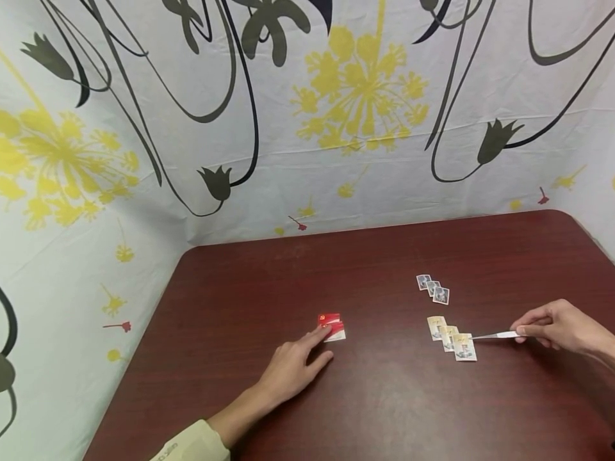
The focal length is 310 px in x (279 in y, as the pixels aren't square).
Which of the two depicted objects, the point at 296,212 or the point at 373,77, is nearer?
the point at 373,77

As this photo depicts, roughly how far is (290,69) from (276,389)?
22.56 inches

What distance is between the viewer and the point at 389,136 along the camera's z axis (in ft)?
1.943

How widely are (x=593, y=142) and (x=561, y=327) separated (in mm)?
429

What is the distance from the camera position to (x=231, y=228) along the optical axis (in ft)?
2.700

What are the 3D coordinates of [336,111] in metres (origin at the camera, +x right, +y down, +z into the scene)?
(0.054, -0.241, 0.555)

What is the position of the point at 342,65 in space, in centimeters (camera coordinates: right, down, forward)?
(5.7, -29.9, 49.3)

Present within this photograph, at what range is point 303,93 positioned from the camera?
1.763 feet

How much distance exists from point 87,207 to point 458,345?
2.447 ft

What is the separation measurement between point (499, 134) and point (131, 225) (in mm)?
805

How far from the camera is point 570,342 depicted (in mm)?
395

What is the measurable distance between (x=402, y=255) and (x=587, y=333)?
37.6 cm

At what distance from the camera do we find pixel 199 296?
74.7cm

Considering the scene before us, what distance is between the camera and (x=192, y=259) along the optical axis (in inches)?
33.97

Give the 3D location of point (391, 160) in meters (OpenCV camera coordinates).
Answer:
(0.177, -0.165, 0.635)

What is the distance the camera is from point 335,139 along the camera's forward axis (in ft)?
1.965

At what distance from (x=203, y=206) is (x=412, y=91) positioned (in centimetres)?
53.0

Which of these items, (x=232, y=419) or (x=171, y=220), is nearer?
(x=232, y=419)

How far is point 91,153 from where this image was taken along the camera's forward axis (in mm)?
590

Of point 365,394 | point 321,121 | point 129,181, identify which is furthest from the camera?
point 129,181

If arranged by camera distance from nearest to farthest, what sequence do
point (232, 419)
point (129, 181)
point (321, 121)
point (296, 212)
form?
point (232, 419)
point (321, 121)
point (129, 181)
point (296, 212)

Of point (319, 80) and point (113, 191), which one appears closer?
point (319, 80)

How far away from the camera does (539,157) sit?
60.8 cm
